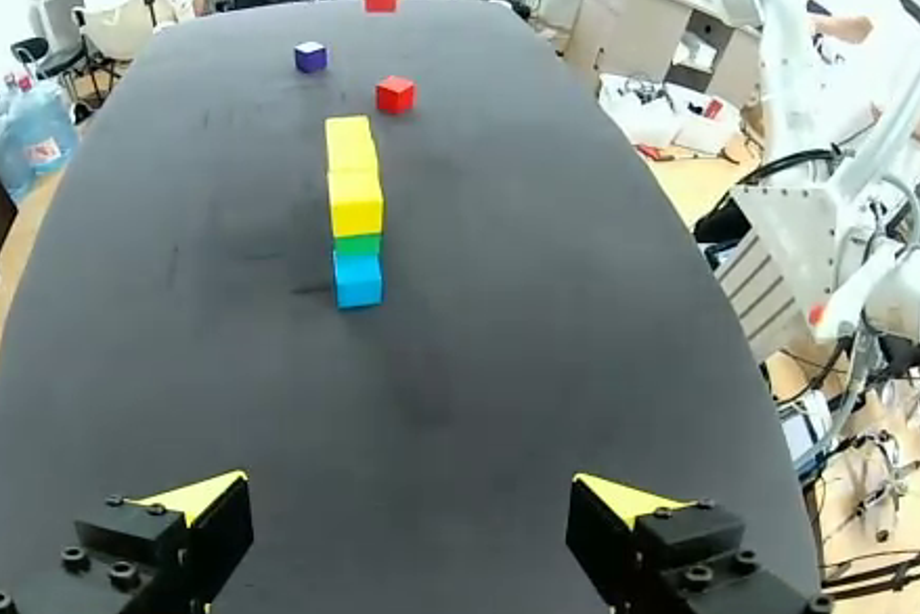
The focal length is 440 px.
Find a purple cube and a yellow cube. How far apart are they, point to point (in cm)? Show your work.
Purple cube: pixel (311, 57), depth ≈ 47.9 cm
Yellow cube: pixel (353, 189), depth ≈ 25.6 cm
Gap across the image ≈ 26.9 cm
Depth gap = 47.9 - 25.6 = 22.3 cm
Distance = sqrt(gap across the image^2 + depth gap^2) = sqrt(26.9^2 + 22.3^2) = 34.9 cm
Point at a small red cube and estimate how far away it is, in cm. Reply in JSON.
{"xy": [395, 91], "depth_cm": 42.6}
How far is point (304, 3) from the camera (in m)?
0.651
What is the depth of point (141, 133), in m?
0.426
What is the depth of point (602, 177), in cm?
42.5
